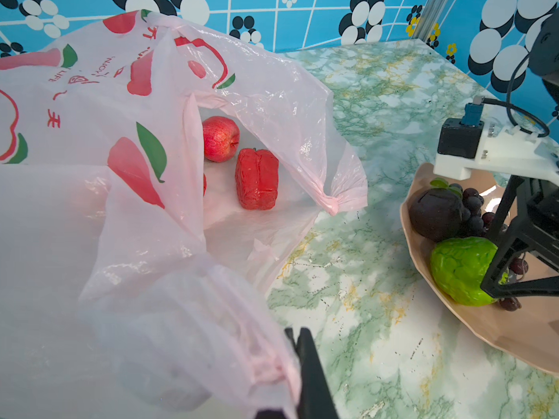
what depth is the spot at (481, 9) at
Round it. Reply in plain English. I'd estimate 63 centimetres.
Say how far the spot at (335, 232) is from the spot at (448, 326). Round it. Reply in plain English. Close to 16 centimetres.
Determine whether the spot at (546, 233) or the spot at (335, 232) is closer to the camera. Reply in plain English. It's the spot at (546, 233).
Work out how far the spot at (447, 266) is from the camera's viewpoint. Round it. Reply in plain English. I'd estimate 28 centimetres.
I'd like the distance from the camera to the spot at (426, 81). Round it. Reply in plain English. It's about 61 centimetres away.
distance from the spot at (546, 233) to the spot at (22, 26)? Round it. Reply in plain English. About 71 centimetres, straight-line.
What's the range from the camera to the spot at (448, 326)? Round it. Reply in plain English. I'd estimate 31 centimetres.
